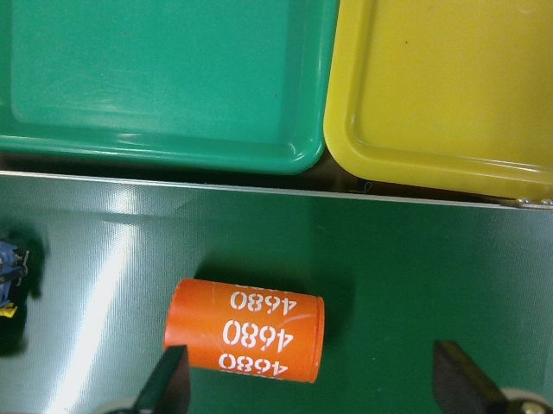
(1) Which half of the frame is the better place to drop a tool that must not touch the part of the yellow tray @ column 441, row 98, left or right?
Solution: Left.
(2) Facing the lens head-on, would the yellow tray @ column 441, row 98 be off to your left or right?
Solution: Left.
